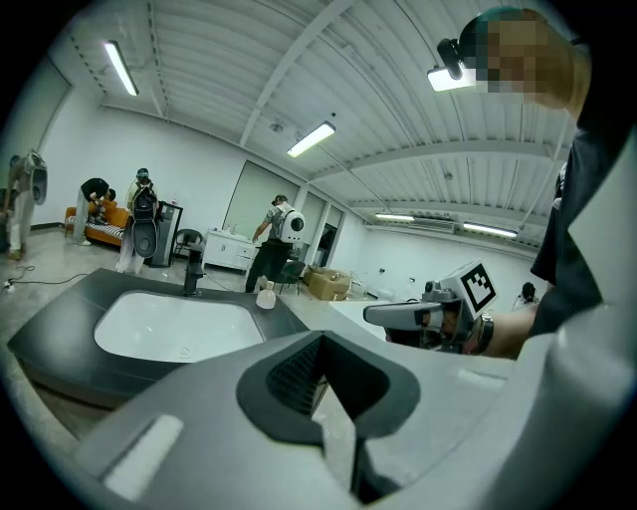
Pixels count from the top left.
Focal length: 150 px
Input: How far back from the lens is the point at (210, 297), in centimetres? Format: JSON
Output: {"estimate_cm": 48.5}
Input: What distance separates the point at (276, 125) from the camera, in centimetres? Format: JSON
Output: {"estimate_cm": 164.7}
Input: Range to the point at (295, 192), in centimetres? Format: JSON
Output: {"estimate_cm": 389.1}
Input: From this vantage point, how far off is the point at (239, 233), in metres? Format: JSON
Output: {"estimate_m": 3.244}
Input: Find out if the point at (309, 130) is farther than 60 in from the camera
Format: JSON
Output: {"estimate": true}
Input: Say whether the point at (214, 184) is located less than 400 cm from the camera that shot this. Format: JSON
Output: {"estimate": true}
